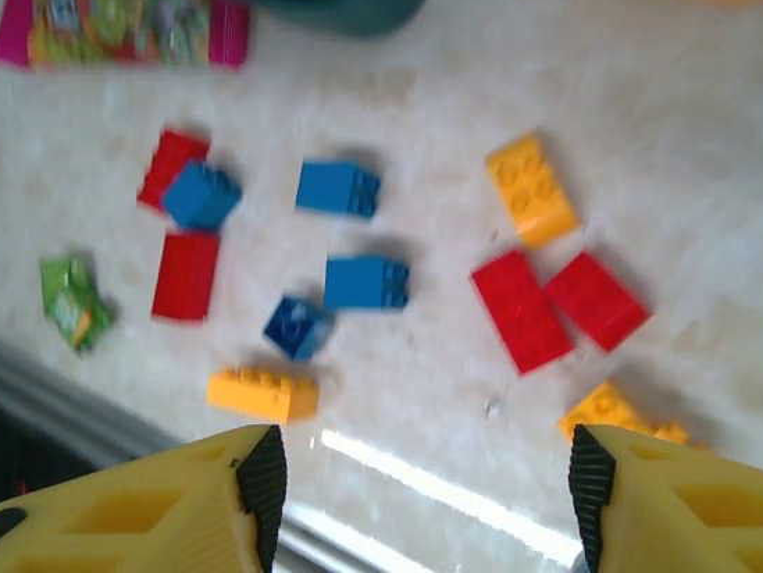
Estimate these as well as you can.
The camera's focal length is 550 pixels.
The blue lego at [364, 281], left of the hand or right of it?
left
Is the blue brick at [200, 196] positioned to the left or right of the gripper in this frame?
left
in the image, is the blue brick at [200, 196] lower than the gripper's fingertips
no
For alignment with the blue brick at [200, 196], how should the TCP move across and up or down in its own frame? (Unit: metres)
0.154 metres to the left, then 0.061 metres down
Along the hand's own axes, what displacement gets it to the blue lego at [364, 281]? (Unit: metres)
0.035 metres to the left, then 0.085 metres down, then 0.209 metres forward
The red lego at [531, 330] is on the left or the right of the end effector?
right
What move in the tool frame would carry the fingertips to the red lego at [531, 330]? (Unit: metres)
0.056 metres to the right, then 0.095 metres down, then 0.173 metres forward
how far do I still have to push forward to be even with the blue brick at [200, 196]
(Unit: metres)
approximately 0.284 metres
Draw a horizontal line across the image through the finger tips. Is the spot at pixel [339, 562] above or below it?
below
